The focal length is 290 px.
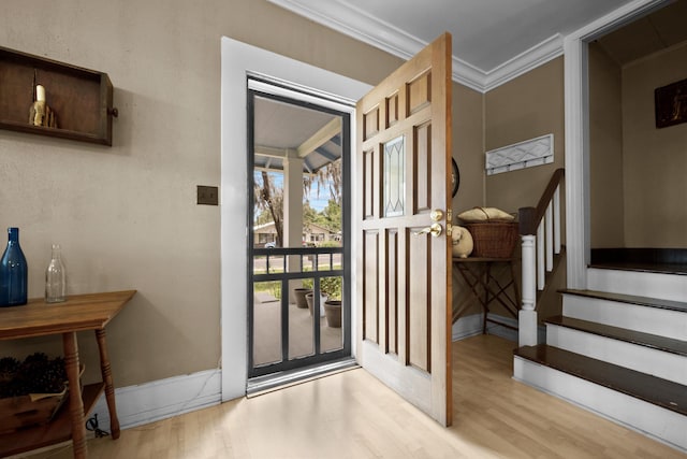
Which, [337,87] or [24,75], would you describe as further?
[337,87]

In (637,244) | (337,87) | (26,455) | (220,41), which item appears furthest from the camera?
(637,244)

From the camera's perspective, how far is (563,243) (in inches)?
102

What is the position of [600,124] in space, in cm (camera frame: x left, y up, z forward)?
(-249, 102, 282)

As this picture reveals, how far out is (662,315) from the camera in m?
1.80

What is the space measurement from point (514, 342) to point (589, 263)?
0.96m

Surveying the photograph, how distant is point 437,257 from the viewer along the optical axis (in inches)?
62.4

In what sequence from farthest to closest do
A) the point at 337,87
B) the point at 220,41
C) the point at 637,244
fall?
1. the point at 637,244
2. the point at 337,87
3. the point at 220,41

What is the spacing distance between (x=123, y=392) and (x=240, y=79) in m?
1.93

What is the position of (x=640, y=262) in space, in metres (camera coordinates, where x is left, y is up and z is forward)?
(-2.99, -0.33, 2.93)

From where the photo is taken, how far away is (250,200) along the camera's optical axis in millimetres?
2080

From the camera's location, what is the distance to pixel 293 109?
2.27 m

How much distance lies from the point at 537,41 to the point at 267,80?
244 centimetres

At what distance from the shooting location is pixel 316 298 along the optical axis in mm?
2316

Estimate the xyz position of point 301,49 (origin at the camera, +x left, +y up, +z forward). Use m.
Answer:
(0.31, 1.29, 2.10)

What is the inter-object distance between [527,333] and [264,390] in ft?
6.28

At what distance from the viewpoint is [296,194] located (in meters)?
2.34

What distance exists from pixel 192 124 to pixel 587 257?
125 inches

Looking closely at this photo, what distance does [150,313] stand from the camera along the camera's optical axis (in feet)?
5.35

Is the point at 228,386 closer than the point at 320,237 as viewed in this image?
Yes

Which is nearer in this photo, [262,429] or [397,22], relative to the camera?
[262,429]

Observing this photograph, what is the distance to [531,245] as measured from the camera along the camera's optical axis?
214 centimetres

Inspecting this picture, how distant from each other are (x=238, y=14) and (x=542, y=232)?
2784 mm
